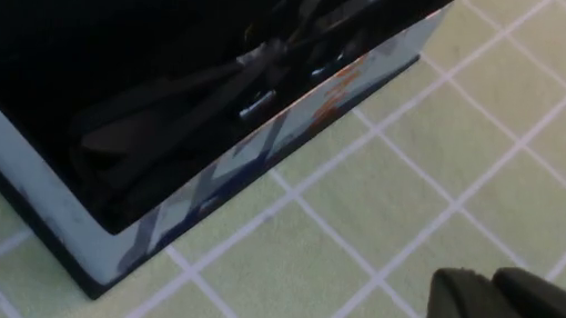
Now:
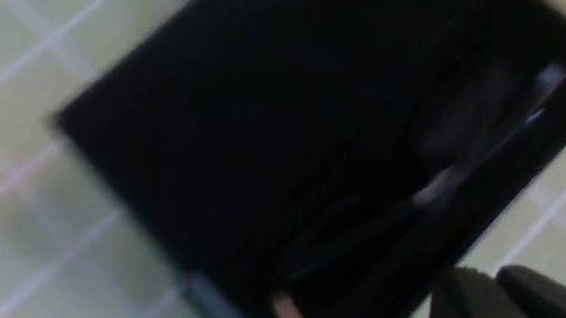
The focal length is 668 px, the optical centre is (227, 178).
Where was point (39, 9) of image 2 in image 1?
out of view
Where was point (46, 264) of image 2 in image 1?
out of view
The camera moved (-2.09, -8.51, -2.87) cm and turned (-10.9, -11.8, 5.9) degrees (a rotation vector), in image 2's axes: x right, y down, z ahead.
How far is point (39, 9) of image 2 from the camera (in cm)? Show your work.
In image 1: out of view, so can't triangulate
Estimated depth ≈ 30.3 cm
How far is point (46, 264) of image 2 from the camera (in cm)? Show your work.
In image 1: out of view, so can't triangulate
Estimated depth ≈ 26.0 cm
